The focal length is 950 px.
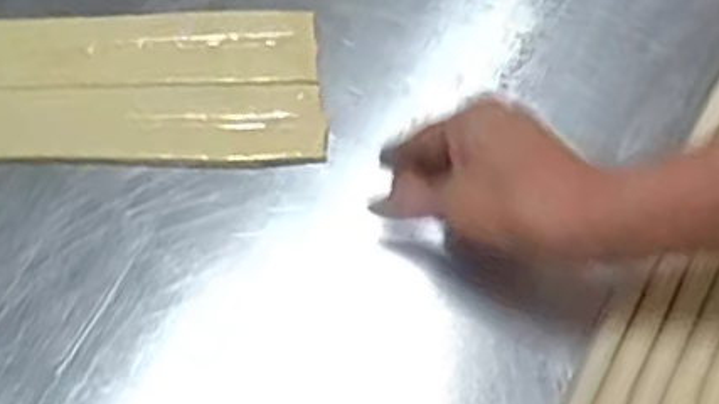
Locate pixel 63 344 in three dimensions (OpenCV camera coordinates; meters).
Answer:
(-0.155, 0.075, 0.496)

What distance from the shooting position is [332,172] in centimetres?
54.2

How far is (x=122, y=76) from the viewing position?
54.7 centimetres

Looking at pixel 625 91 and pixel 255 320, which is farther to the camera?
pixel 625 91

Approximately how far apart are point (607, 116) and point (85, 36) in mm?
302

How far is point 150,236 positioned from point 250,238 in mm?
54

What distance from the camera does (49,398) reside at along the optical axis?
1.590 feet

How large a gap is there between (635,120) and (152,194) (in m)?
0.278

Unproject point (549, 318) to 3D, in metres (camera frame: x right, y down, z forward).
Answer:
(0.103, 0.063, 0.506)

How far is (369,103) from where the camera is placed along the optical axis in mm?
558

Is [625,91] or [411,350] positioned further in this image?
[625,91]

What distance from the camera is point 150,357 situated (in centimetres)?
48.9

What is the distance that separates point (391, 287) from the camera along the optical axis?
0.522 metres

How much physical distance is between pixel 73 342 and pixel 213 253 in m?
0.087

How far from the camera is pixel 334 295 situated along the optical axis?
0.516m

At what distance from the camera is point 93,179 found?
0.530 metres

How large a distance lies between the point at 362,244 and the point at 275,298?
0.059 m

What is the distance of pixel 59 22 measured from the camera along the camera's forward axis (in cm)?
55.7

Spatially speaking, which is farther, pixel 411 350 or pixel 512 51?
pixel 512 51

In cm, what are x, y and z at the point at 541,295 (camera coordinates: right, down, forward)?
(9.8, 5.1, 50.7)

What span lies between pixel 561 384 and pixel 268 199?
189 mm
